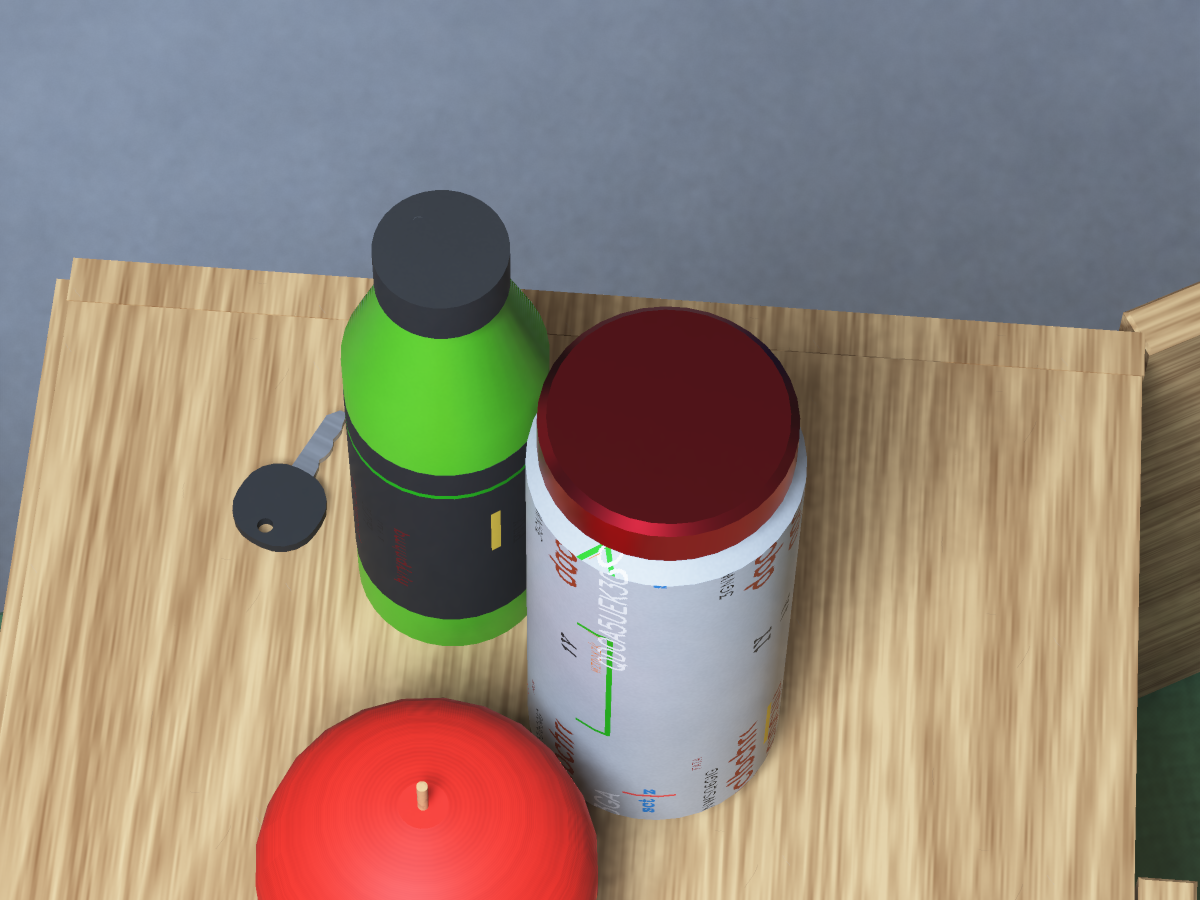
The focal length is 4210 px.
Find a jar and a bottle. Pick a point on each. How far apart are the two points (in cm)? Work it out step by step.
Jar: pixel (661, 558), depth ≈ 88.5 cm
Bottle: pixel (442, 421), depth ≈ 93.2 cm
Gap in the image plane ≈ 5.6 cm
Depth gap = 93.2 − 88.5 = 4.7 cm
Distance = √(gap in the image plane² + depth gap²) = √(5.6² + 4.7²) = 7.3 cm
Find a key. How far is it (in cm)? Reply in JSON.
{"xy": [288, 494], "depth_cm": 104.3}
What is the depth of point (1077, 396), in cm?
106.2
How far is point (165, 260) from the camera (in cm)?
220.9
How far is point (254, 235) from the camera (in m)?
2.217
